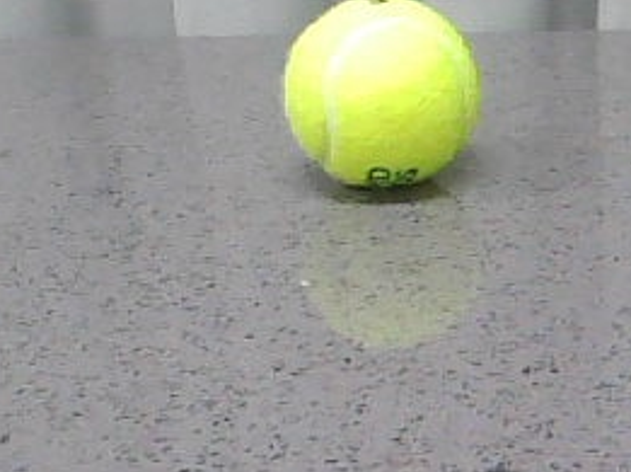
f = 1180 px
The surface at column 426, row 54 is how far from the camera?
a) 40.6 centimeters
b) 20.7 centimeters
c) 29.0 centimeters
a) 40.6 centimeters
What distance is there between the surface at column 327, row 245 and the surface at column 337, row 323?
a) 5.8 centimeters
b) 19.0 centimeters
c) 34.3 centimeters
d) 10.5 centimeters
a) 5.8 centimeters
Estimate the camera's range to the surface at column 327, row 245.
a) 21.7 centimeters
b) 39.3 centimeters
b) 39.3 centimeters
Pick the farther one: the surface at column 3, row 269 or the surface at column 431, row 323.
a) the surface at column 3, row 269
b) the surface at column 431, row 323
a) the surface at column 3, row 269
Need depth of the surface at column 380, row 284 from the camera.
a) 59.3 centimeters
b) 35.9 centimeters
b) 35.9 centimeters
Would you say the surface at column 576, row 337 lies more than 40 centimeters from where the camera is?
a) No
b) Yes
a) No
